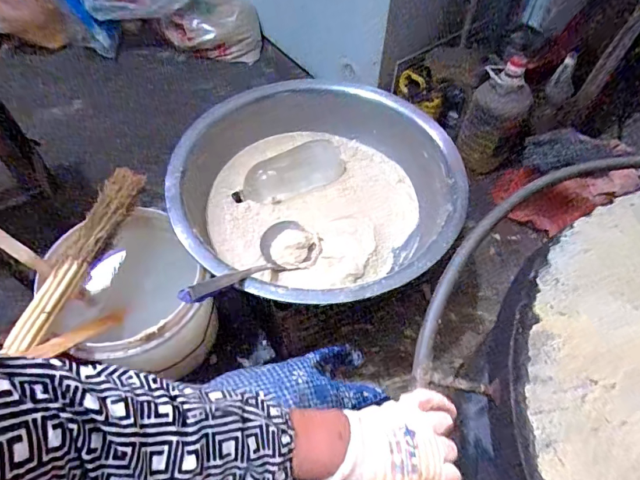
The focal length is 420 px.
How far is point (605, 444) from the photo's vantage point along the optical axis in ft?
1.29

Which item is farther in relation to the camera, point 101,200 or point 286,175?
point 286,175

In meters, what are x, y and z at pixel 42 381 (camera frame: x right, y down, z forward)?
(-0.172, 0.087, 0.259)

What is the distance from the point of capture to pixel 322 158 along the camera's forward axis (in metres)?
0.90

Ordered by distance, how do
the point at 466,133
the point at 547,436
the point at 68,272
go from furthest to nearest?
the point at 466,133, the point at 68,272, the point at 547,436

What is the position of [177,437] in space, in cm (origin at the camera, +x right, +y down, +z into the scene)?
(-10.3, 14.2, 30.2)

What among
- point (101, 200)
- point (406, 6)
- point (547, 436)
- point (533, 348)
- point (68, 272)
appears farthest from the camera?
point (406, 6)

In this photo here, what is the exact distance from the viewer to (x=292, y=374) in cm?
46.8

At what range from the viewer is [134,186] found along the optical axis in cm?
73.1

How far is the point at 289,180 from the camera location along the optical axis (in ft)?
2.88

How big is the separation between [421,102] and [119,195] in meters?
0.89

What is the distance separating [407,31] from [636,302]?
2.961 ft

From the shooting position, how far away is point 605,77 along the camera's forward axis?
1.08m

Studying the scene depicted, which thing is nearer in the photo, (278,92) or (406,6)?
(278,92)

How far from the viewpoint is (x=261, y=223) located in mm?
831

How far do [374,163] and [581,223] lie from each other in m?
0.48

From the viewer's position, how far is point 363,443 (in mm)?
386

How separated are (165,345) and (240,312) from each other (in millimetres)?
171

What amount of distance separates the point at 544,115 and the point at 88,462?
128.1 cm

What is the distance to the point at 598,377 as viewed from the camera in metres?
0.43

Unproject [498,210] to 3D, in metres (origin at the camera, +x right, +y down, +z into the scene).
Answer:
(0.240, -0.040, 0.564)

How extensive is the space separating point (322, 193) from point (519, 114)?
0.68m

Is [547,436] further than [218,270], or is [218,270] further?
[218,270]
